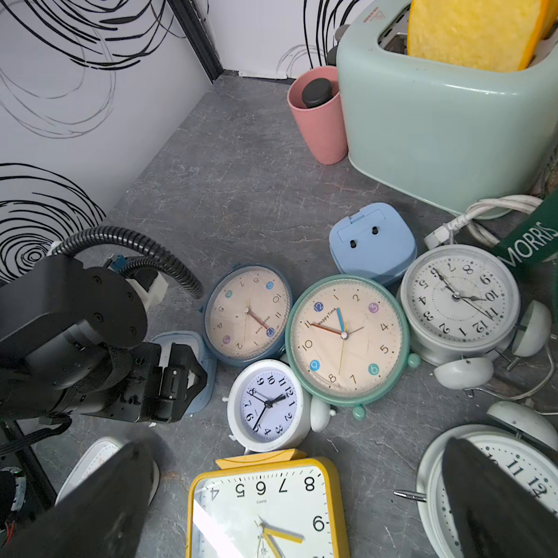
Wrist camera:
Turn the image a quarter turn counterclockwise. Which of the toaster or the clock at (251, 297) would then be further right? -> The clock.
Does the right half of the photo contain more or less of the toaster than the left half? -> More.
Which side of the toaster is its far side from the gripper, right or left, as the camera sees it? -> Right.
